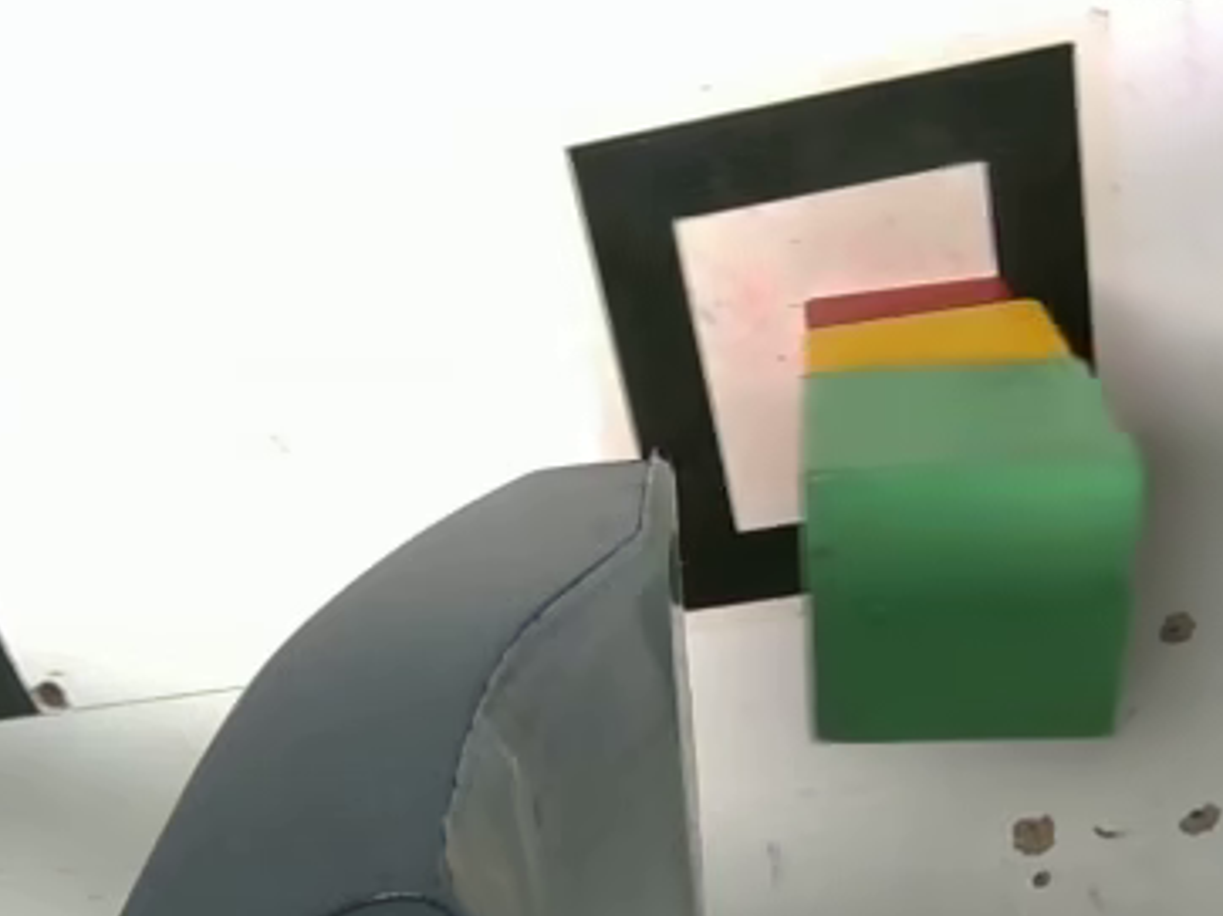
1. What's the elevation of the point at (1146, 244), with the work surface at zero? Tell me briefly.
Its height is 0 mm.
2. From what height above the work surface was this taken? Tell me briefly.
It's 267 mm up.
